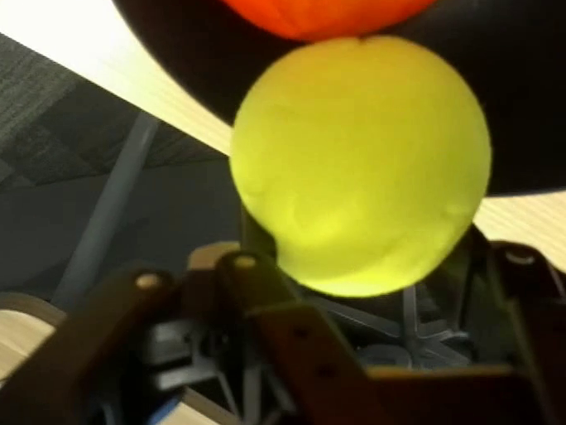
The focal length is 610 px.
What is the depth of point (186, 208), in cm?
134.0
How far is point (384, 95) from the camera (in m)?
0.135
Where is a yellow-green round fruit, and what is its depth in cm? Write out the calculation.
Position in the image: (360, 147)
Opposite edges: (258, 221), (474, 97)
Size in pixels = √((474 - 258)² + (221 - 97)²) = 249 px
Physical size ≈ 5.7 cm
Distance from the camera = focal length × physical size / size in pixels = 610 × 5.7 / 249 = 14.0 cm
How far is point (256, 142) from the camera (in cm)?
14.5
